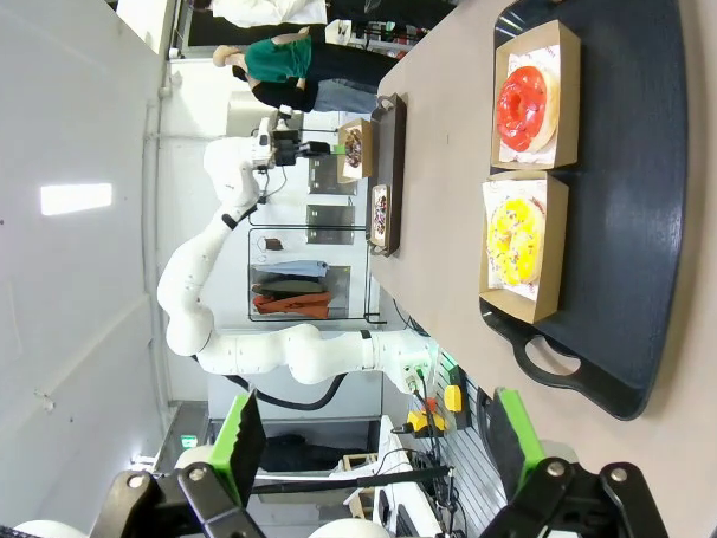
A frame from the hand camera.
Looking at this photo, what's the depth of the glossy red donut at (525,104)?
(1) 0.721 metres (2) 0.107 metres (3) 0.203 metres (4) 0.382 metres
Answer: (4)
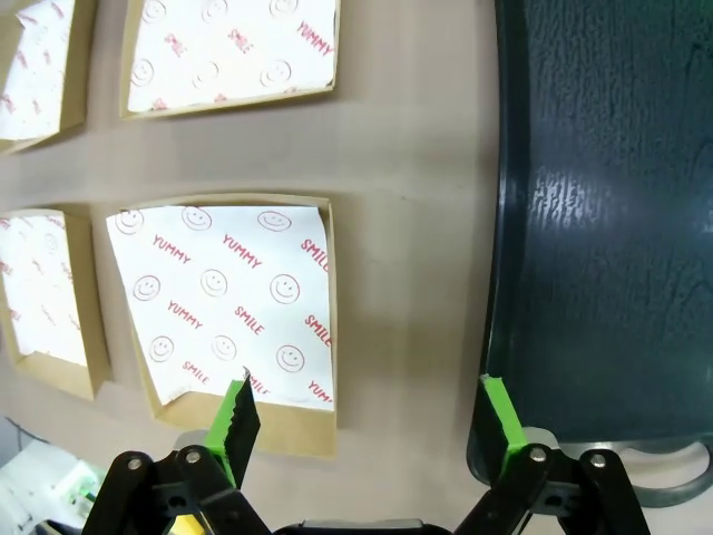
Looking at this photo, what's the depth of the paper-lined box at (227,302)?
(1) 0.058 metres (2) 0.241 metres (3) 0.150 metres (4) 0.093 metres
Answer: (2)
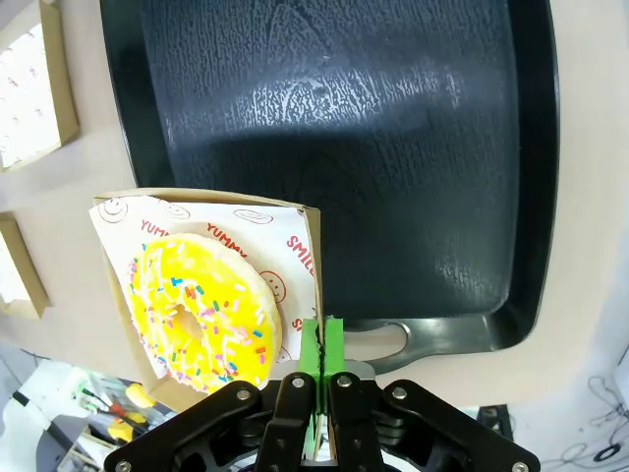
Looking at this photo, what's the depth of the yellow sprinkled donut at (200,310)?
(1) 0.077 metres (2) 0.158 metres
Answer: (2)
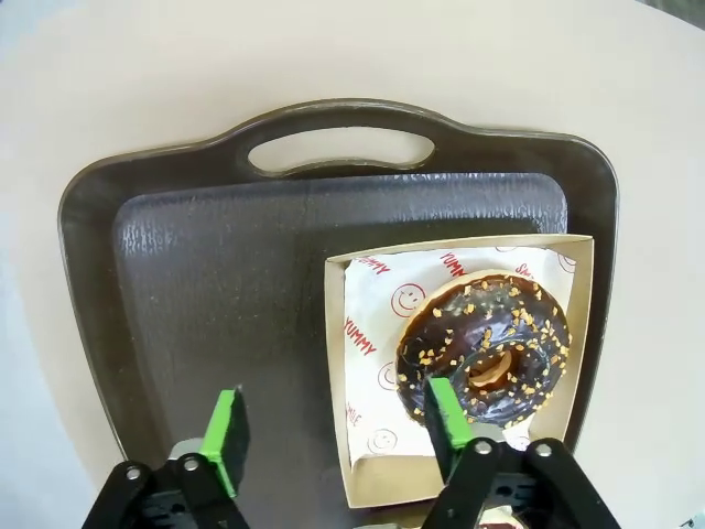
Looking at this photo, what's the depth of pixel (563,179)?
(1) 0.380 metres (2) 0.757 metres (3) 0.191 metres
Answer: (3)
